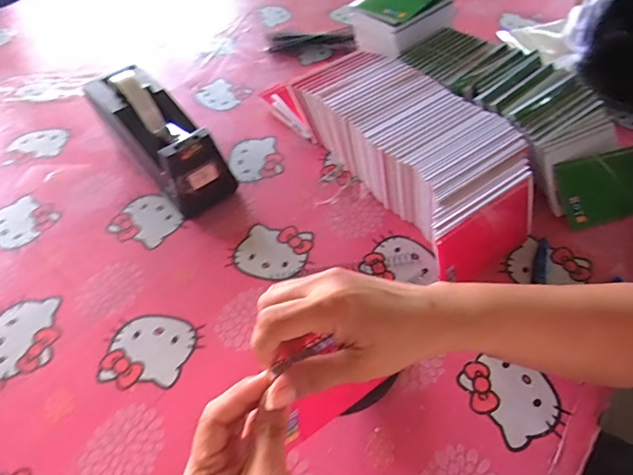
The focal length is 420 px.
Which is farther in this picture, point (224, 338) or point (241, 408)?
point (224, 338)

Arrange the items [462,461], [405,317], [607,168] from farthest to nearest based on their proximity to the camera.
[607,168]
[462,461]
[405,317]

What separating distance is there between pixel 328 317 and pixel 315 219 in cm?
26.5

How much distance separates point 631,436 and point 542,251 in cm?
22.3

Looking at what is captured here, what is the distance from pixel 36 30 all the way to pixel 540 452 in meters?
1.492

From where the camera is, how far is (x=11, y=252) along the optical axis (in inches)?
19.31

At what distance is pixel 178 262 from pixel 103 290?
0.257 ft

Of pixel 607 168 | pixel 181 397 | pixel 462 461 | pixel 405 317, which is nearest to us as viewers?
pixel 405 317

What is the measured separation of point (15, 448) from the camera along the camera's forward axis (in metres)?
0.362

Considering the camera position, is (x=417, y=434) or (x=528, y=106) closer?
(x=417, y=434)

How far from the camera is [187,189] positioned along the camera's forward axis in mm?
464

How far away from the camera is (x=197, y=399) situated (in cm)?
37.5

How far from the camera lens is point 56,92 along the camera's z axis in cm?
67.9

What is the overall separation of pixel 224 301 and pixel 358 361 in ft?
0.754

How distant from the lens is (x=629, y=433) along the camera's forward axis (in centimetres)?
44.0

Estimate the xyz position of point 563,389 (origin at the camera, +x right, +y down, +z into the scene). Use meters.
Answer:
(0.215, 0.133, 0.356)

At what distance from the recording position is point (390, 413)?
357 mm

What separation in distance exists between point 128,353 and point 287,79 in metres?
0.445

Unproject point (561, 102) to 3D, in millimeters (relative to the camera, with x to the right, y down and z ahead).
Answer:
(298, -164, 497)

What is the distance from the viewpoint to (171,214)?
508mm

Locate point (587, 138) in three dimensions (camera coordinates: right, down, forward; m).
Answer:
(0.320, -0.117, 0.479)

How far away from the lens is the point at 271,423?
0.801ft

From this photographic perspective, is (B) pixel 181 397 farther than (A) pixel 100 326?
No
